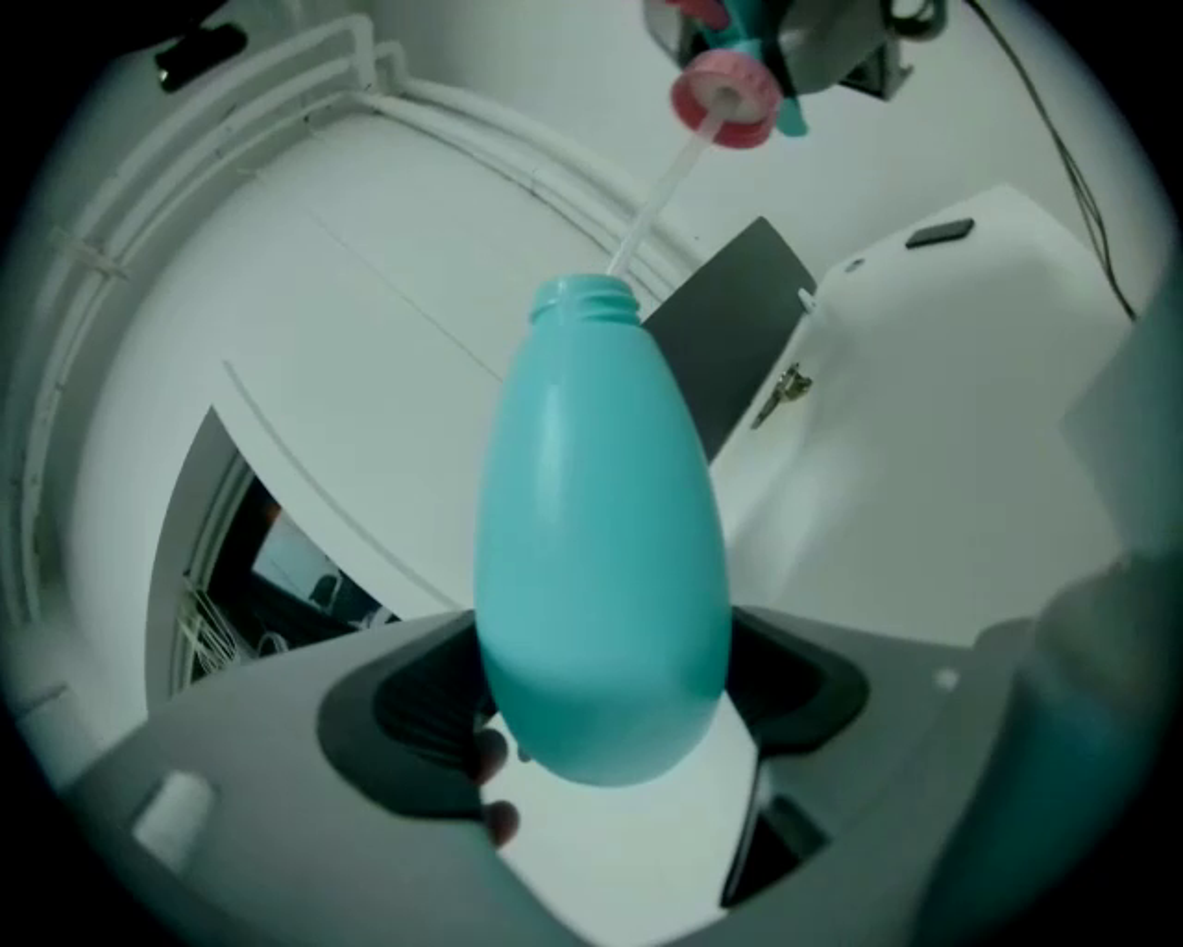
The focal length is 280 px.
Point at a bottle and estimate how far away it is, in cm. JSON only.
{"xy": [601, 566], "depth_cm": 6.6}
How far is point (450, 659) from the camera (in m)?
0.068
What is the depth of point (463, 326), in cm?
56.4
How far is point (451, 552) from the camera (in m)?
0.549
